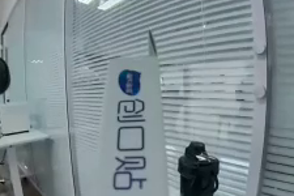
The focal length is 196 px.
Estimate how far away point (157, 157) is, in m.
0.094
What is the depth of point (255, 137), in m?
0.459
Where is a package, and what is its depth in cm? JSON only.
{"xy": [128, 183], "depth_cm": 8.7}
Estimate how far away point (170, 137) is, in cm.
69.0
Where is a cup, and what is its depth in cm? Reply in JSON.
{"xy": [199, 181], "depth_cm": 37.6}
